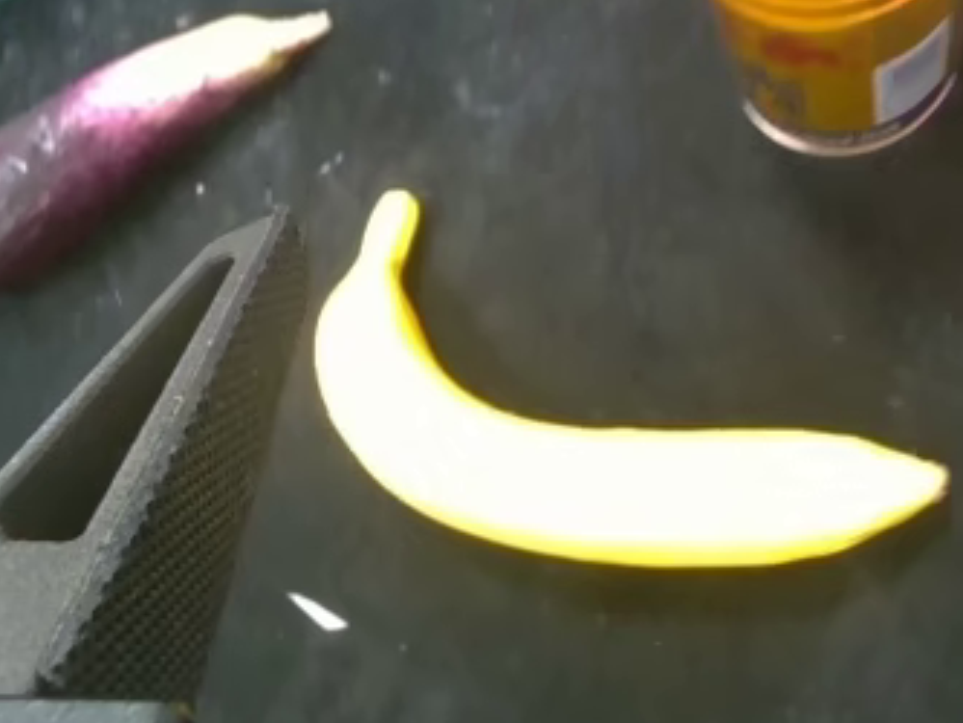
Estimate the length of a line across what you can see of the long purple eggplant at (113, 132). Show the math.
Actual size ≈ 3.9 cm
Edge pixels: (75, 83), (143, 172)
Size in the image = sqrt((143 - 75)^2 + (172 - 83)^2) = 112 px
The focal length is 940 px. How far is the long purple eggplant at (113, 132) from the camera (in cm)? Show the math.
Depth = focal length * actual size / size in the image = 940 * 3.9 / 112 = 32.7 cm
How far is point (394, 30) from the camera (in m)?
0.335
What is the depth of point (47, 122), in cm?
32.7
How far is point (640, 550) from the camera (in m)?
0.234
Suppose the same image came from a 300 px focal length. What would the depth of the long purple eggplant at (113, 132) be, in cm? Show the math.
Depth = focal length * actual size / size in the image = 300 * 3.9 / 112 = 10.4 cm
